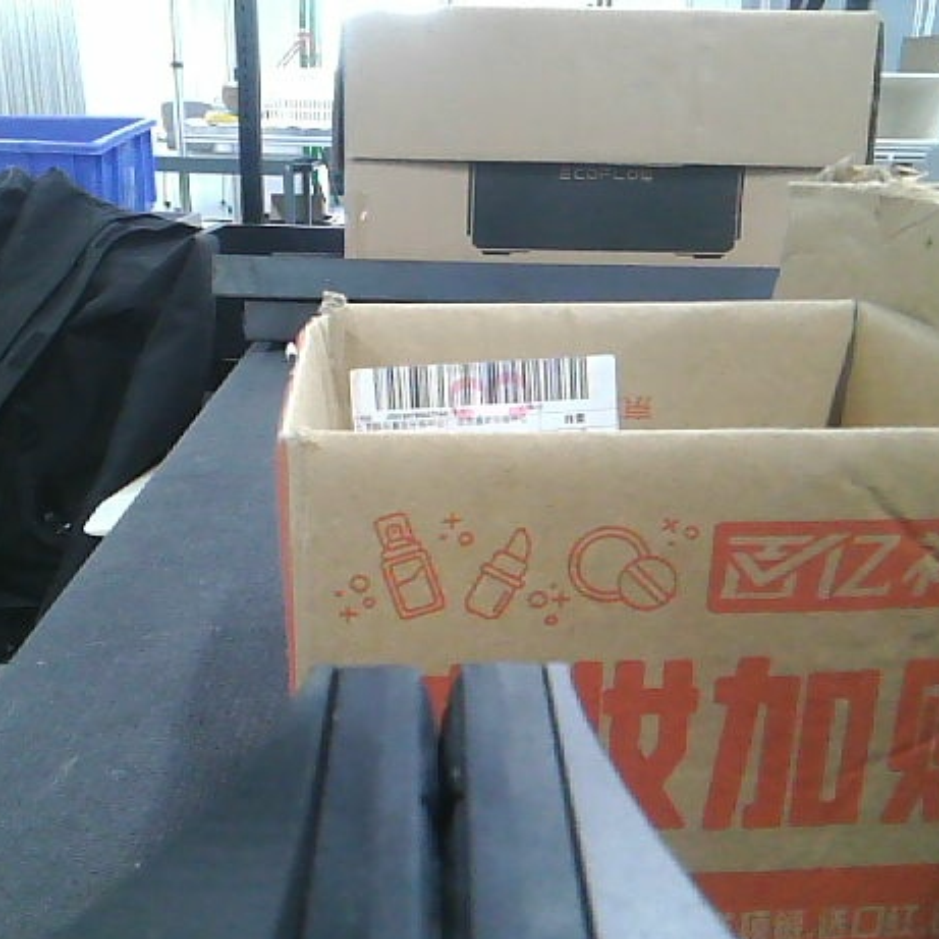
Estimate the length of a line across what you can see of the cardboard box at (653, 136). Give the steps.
True span ≈ 44.9 cm
Endpoints: (344, 133), (869, 139)
Span in the image = √((869 − 344)² + (139 − 133)²) = 525 px
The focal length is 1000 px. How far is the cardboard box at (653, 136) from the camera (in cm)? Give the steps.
Depth = focal length × true span / span in the image = 1000 × 44.9 / 525 = 85.5 cm
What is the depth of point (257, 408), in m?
0.78
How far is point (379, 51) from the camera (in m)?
0.83
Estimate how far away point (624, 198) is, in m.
0.88
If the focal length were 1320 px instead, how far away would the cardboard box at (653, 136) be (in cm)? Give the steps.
Depth = focal length × true span / span in the image = 1320 × 44.9 / 525 = 112.9 cm
